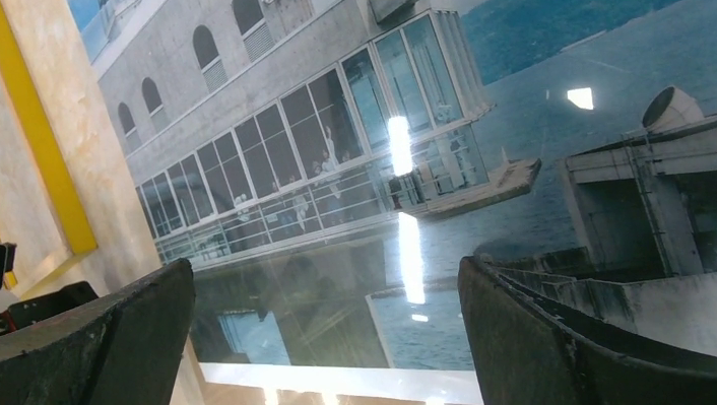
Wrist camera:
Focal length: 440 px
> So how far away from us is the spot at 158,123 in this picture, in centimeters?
24.9 centimeters
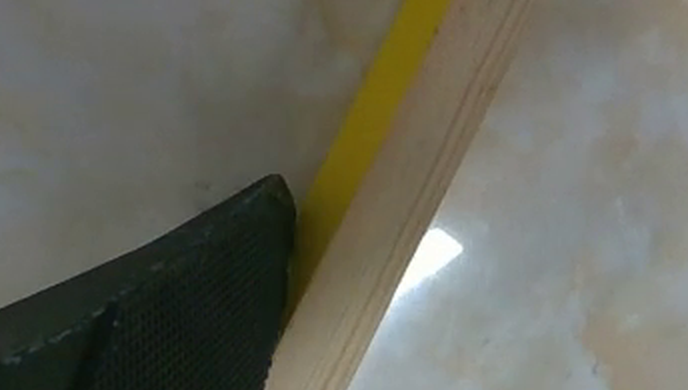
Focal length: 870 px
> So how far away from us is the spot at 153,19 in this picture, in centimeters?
14.6 centimeters
